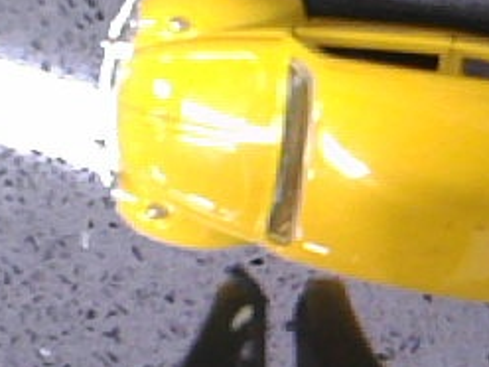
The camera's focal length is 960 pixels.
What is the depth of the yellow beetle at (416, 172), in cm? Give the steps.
Physical size ≈ 4.1 cm
Edge pixels: (397, 282), (441, 30)
Size in the image = √((441 - 397)² + (282 - 30)²) = 256 px
Depth = focal length · physical size / size in the image = 960 · 4.1 / 256 = 15.4 cm
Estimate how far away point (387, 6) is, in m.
0.18
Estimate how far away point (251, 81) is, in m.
0.16
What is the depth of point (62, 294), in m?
0.20
